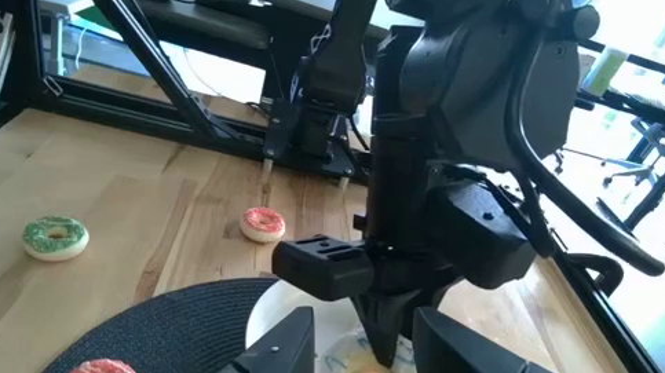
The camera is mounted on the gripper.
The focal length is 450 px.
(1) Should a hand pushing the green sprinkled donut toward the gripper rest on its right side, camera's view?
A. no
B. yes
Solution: A
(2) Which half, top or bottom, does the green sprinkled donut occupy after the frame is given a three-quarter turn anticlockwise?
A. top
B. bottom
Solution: A
